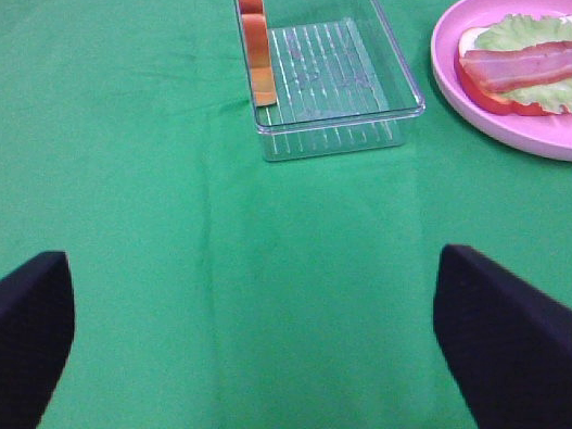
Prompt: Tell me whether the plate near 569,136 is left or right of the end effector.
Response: Right, as far as I can tell.

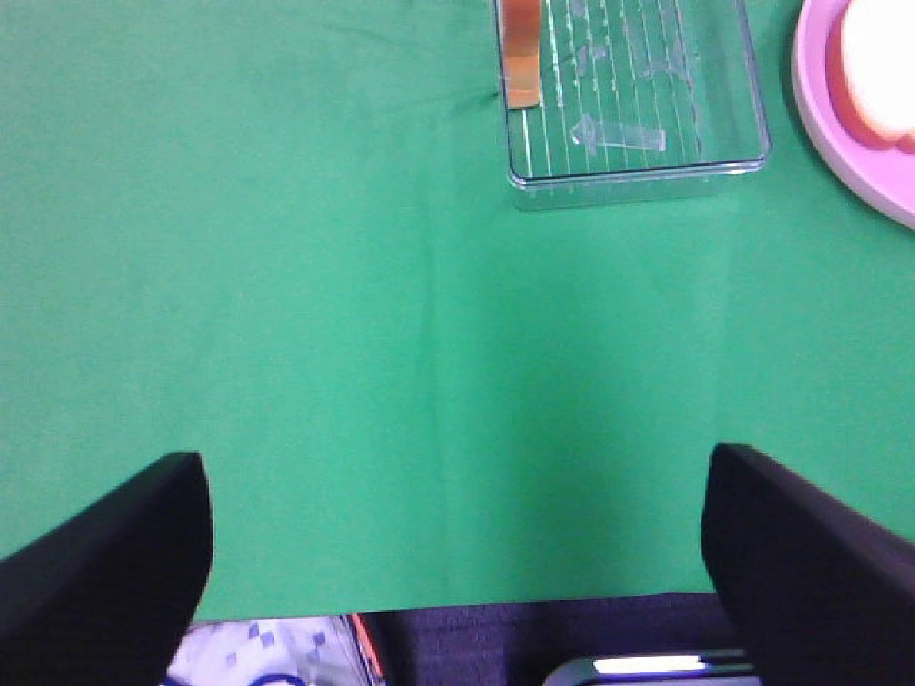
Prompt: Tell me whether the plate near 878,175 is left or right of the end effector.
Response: Right, as far as I can tell.

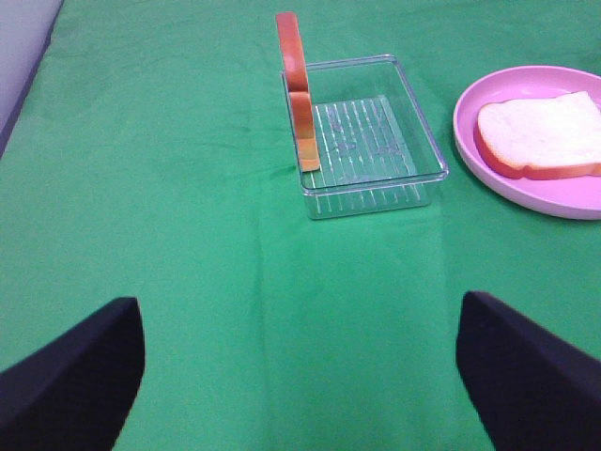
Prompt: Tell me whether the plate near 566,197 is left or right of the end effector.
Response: Right, as far as I can tell.

